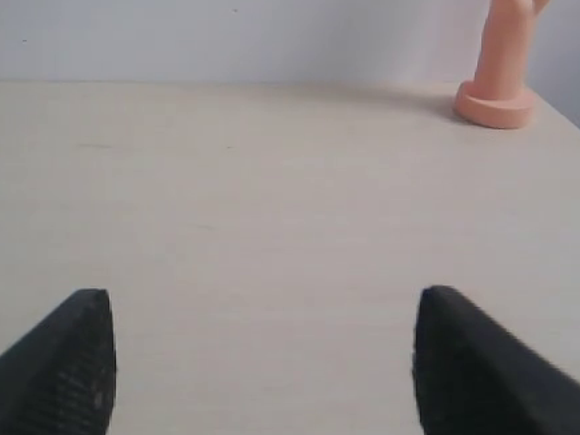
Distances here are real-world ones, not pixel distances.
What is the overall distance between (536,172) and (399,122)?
13.6 cm

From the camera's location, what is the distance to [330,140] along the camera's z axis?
61.0 centimetres

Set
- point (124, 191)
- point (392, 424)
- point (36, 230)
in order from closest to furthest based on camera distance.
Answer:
point (392, 424) < point (36, 230) < point (124, 191)

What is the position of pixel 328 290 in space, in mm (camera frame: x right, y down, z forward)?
(25, 46, 431)

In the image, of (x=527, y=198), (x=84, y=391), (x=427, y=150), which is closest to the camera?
(x=84, y=391)

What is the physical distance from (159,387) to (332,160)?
0.930ft

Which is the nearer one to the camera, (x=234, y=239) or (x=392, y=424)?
(x=392, y=424)

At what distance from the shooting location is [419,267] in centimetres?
46.0

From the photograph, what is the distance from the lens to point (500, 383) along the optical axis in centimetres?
8.8

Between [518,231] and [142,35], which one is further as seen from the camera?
[142,35]

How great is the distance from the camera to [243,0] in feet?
2.14

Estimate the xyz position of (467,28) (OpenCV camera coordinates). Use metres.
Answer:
(0.194, -0.207, 0.716)

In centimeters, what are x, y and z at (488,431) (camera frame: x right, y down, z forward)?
(2.6, 2.8, 9.2)

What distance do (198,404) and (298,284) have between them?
0.11 metres

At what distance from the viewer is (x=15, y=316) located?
0.39 m

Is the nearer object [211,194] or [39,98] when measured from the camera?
[211,194]

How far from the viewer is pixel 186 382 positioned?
359mm

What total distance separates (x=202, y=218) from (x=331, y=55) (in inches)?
11.98

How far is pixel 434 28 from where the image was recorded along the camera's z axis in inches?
27.90

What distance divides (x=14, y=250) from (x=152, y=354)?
134mm

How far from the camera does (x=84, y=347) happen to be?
101mm

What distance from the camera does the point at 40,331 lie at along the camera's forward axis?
0.324 feet

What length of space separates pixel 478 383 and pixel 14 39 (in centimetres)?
65.0
